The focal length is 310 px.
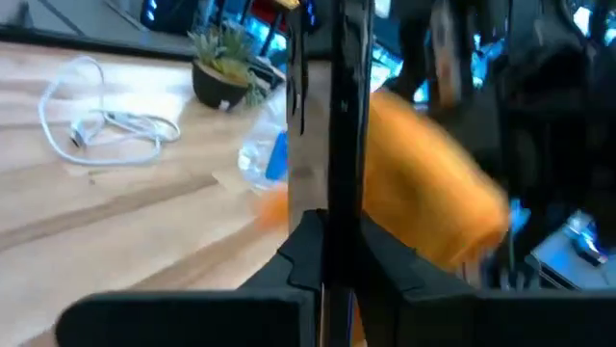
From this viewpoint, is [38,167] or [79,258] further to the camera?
[38,167]

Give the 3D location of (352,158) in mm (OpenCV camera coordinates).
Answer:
(12, -5, 91)

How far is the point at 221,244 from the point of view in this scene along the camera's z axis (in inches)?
12.15

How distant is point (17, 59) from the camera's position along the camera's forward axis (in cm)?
39.7

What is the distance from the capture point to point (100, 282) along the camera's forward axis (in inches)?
8.88

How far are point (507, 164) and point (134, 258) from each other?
0.272 meters

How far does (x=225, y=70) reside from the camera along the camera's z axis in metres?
0.511

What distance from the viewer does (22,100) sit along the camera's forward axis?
0.341 meters

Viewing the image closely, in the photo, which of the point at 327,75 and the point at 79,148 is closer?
the point at 327,75

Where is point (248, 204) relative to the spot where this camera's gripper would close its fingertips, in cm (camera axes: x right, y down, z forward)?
(-8.5, 1.4, 26.8)

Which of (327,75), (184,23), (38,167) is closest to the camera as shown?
(327,75)

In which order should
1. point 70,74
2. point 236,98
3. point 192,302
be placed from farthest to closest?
point 236,98 > point 70,74 > point 192,302

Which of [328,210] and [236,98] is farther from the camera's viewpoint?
[236,98]

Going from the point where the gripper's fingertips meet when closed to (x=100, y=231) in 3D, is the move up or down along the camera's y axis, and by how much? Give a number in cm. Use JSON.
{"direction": "down", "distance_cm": 2.6}

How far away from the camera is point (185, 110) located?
0.494m

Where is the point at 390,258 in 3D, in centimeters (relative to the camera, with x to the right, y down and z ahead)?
(1.8, 1.9, 7.2)

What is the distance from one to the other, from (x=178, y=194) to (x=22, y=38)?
35.0 cm

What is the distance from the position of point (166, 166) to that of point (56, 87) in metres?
0.182

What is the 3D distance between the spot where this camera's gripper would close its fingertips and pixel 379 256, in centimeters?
3.6

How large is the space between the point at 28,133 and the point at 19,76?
122 mm

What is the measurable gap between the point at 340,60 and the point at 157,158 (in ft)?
1.119

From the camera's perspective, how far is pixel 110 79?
1.523 feet

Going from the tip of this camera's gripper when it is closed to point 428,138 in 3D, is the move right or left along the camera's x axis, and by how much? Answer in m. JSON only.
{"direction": "right", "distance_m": 0.042}

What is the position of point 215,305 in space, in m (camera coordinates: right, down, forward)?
(-0.011, 0.014, 0.035)

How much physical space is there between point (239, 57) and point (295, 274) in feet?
1.819

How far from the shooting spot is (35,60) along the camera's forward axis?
41.3 centimetres

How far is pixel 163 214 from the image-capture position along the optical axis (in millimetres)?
304
